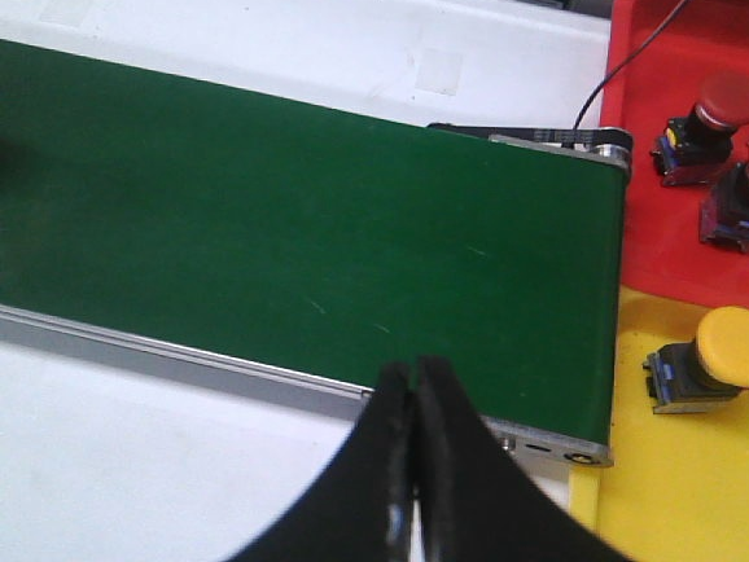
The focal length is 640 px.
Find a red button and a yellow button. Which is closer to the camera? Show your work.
Red button: at (732, 101), depth ≈ 36.1 cm
Yellow button: at (739, 345), depth ≈ 29.4 cm
Depths: 29.4 < 36.1
Closer: yellow button
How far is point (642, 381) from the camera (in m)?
0.362
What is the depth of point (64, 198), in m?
0.322
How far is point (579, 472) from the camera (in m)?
0.311
